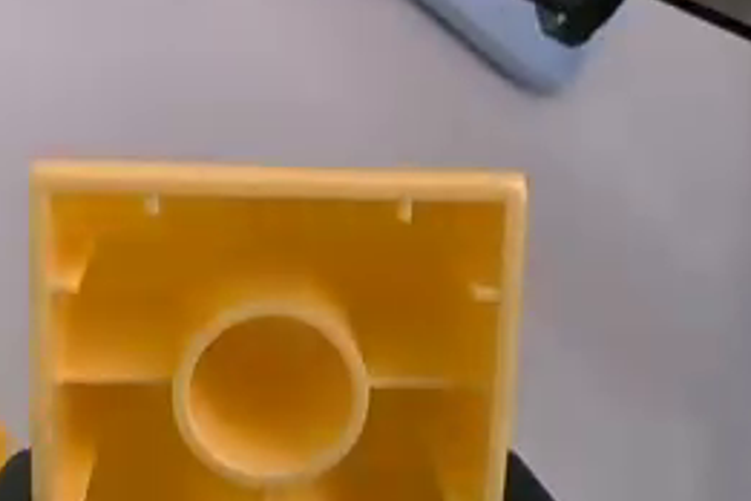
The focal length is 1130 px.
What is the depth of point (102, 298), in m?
0.08
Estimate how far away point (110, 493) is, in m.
0.08
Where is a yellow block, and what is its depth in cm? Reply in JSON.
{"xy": [280, 349], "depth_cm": 7.8}
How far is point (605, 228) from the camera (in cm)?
50.7
